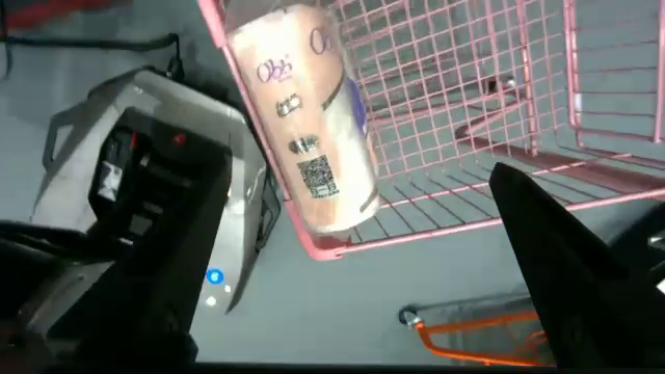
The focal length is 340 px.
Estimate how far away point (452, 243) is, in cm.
121.0
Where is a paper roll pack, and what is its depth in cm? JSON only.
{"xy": [311, 124], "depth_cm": 28.6}
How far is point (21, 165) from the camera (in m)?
1.077
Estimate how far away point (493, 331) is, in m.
1.330
